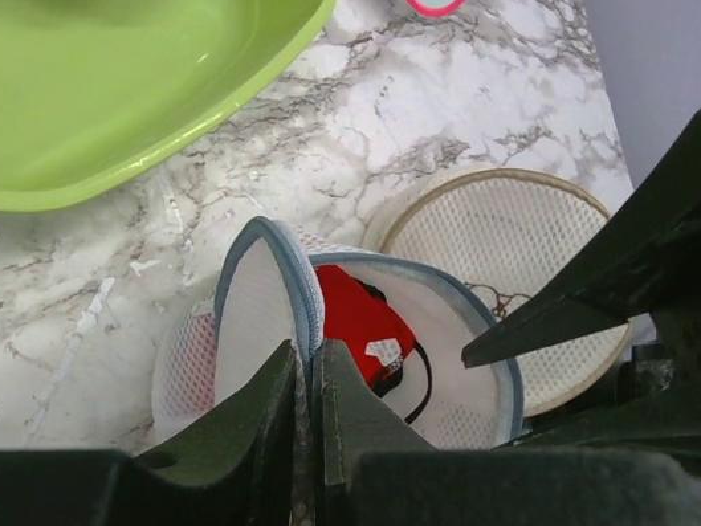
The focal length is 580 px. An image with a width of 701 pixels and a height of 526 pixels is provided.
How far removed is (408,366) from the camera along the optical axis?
0.331 metres

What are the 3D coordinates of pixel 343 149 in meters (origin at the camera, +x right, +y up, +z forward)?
(-0.005, 0.085, 0.431)

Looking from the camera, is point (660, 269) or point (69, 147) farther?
point (69, 147)

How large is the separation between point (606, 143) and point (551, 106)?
0.366 ft

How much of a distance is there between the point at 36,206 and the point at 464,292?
195 millimetres

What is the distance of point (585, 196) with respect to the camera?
1.155 feet

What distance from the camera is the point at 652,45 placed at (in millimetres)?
699

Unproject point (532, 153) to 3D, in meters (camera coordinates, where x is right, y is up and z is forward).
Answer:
(0.183, 0.111, 0.587)

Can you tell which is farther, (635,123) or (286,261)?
(635,123)

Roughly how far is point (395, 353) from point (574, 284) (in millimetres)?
143

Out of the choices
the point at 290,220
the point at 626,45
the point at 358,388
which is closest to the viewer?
the point at 358,388

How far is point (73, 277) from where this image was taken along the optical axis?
0.299 m

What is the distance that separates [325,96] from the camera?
42.8 cm

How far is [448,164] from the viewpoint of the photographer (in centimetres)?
50.4

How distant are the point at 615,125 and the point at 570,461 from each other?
2.649ft

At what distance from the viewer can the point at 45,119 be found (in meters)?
0.301

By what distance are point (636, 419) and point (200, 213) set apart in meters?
0.264

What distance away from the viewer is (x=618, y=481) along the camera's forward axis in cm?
3.3

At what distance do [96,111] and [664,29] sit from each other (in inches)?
25.87

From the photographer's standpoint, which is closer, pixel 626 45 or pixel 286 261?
pixel 286 261

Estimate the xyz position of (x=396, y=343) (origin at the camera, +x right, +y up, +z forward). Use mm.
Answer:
(26, -45, 321)

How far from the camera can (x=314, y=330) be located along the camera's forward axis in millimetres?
138

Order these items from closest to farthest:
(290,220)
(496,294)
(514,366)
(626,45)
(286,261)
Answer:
1. (286,261)
2. (514,366)
3. (496,294)
4. (290,220)
5. (626,45)
